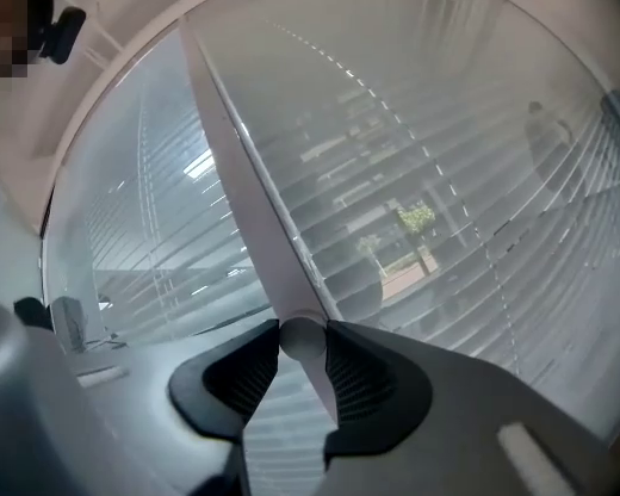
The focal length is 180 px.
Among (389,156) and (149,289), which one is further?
(149,289)

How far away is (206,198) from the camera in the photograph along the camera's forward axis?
0.572 ft

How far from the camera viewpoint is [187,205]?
0.178 metres

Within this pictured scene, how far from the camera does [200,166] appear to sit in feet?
0.583

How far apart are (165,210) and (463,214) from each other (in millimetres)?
312

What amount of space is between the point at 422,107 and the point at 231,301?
0.265m

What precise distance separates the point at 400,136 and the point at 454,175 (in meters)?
0.058

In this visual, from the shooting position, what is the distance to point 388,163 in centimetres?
13.4

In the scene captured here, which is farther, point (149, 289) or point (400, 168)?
point (149, 289)

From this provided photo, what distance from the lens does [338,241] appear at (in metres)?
0.137

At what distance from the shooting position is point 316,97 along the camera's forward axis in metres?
0.146

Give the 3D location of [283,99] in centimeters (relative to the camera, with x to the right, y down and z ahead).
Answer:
(-2.7, -15.3, 15.1)

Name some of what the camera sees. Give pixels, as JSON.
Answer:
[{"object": "small round knob", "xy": [304, 335]}]

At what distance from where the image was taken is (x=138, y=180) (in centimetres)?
19.1

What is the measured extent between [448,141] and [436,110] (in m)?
0.037

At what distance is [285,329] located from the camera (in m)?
0.107

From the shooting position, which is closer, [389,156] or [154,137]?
[389,156]

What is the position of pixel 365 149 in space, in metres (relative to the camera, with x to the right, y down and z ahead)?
(0.048, -0.083, 0.137)
